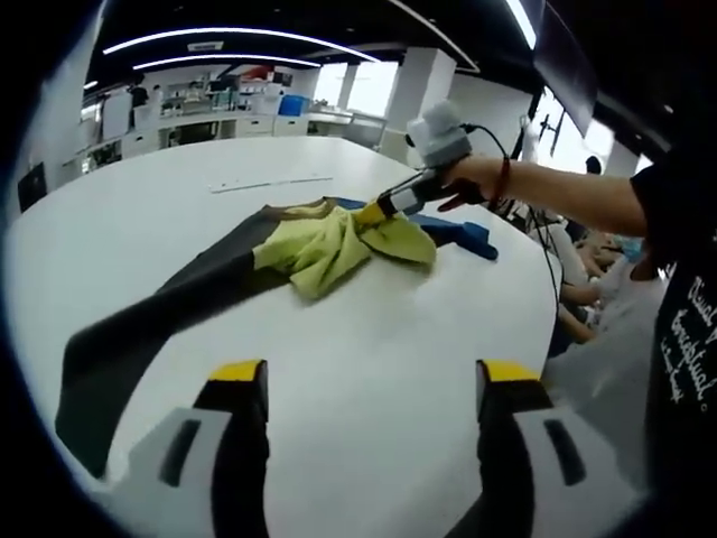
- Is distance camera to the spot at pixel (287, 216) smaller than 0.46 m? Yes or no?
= Yes
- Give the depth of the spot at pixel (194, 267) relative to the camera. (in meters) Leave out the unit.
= 0.222
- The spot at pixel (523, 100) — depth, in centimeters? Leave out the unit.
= 315.9
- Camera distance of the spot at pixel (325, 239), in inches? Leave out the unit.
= 10.7
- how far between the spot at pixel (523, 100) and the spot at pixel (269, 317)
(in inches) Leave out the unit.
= 217.4
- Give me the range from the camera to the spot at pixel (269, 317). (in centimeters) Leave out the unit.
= 20.9
